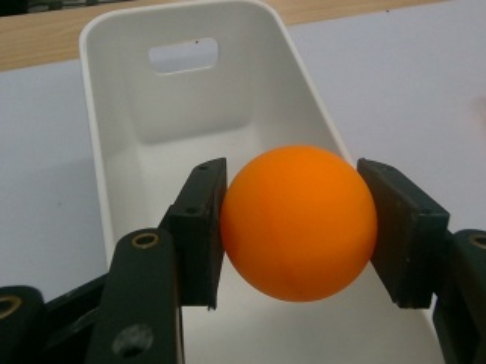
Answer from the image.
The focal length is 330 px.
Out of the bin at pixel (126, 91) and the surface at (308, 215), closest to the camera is the surface at (308, 215).
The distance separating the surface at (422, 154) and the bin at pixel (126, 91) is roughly 21.9 cm.
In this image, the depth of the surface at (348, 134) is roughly 25.9 cm.
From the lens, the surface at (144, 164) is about 23.3 cm away.
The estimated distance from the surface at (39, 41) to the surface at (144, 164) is 19.0 cm.
